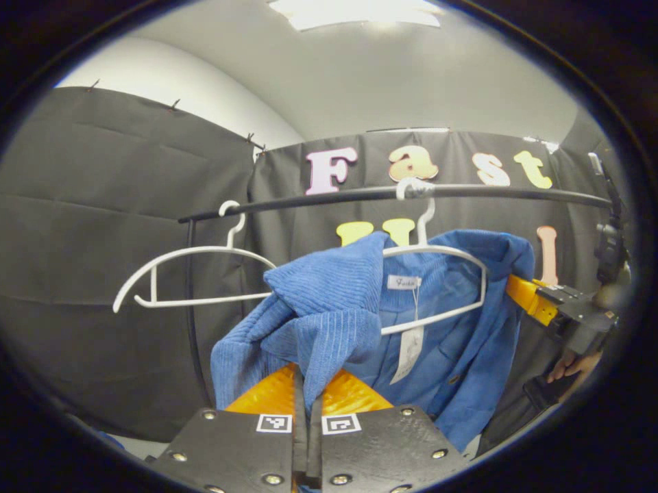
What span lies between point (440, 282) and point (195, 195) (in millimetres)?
1089

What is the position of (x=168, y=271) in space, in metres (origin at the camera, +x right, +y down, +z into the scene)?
(-0.680, 0.122, 0.750)

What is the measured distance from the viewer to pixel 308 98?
2.062 metres

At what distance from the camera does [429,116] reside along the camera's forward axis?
2053mm

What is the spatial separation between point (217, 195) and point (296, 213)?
17.53 inches

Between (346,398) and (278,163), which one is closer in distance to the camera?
(346,398)

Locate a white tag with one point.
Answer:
(410, 349)

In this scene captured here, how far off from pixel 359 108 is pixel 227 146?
192.1cm

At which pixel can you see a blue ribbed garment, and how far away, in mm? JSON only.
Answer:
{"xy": [440, 328], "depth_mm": 244}

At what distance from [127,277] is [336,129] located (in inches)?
121.43

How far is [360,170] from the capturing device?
41.28 inches

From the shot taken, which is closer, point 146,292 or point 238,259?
point 146,292

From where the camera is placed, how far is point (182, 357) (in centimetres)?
70.1

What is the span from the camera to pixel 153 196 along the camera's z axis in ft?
2.321

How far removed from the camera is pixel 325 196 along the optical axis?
0.303 meters

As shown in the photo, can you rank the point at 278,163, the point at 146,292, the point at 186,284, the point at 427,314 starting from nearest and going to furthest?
1. the point at 427,314
2. the point at 186,284
3. the point at 146,292
4. the point at 278,163

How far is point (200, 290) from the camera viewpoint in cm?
86.7

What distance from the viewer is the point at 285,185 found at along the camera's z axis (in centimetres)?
116.5

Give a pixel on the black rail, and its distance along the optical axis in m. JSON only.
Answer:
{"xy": [343, 197], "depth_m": 0.293}

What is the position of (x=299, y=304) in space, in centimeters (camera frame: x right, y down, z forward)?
(-1.7, 4.1, 13.0)

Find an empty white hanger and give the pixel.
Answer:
(192, 277)
